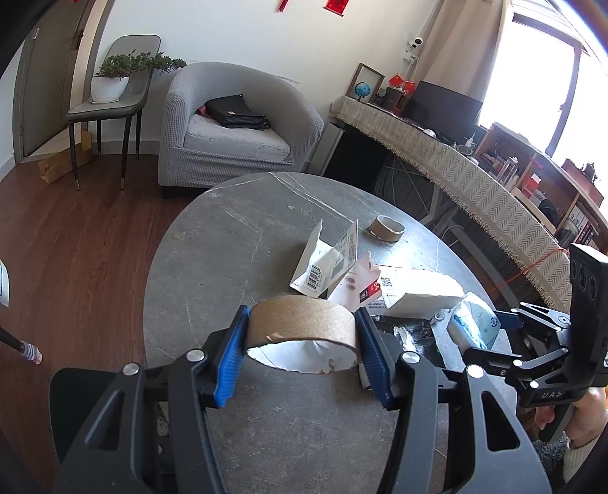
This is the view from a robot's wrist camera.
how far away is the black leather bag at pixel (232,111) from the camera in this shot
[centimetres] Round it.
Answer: 97cm.
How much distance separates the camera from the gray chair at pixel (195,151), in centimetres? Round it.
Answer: 81cm.
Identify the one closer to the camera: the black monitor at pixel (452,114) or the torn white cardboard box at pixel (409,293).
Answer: The torn white cardboard box.
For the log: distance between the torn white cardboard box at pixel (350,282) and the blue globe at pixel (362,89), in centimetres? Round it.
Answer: 166cm.
